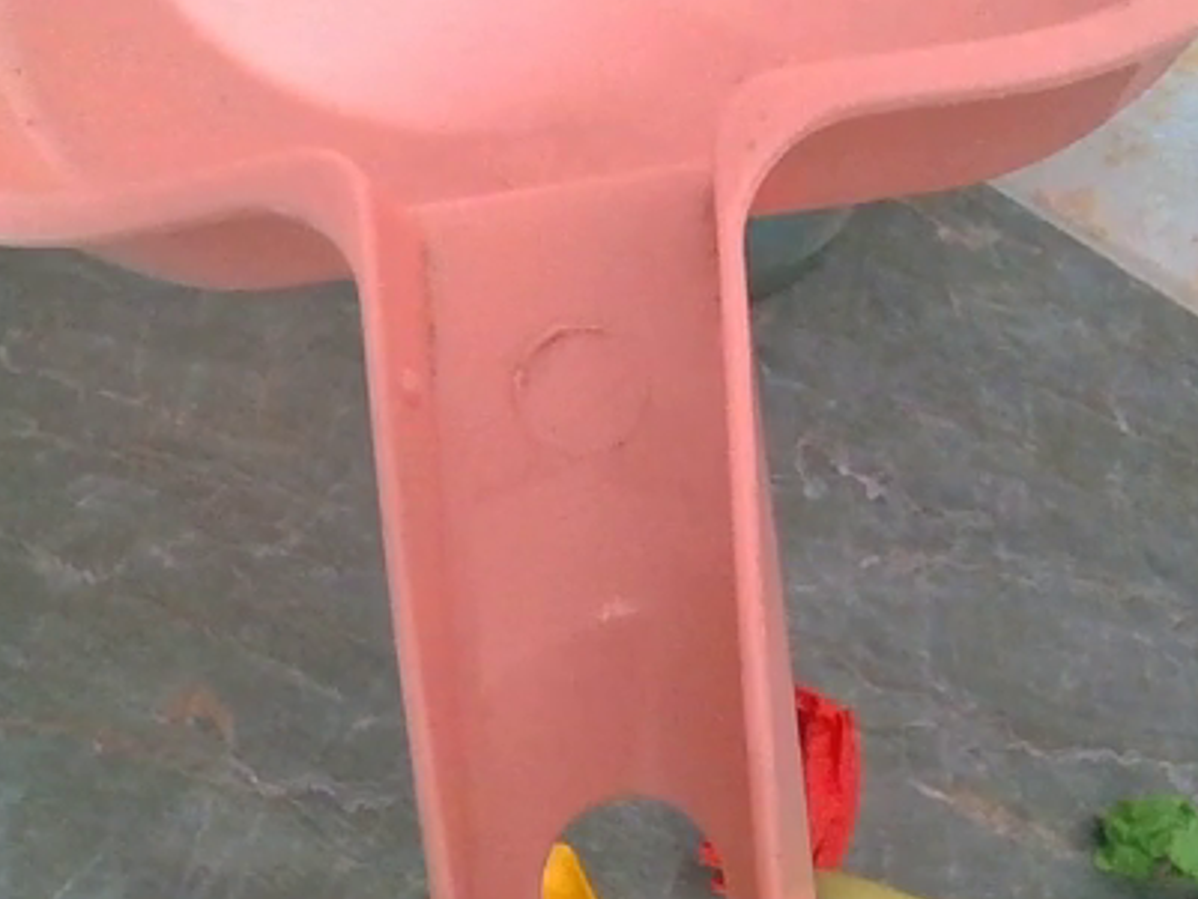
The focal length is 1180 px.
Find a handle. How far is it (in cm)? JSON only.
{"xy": [590, 616], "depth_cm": 8.0}
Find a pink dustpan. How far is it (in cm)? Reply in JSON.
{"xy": [491, 58], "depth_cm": 11.6}
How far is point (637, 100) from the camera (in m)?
0.114
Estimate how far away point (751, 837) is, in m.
0.078
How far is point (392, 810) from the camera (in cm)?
32.0
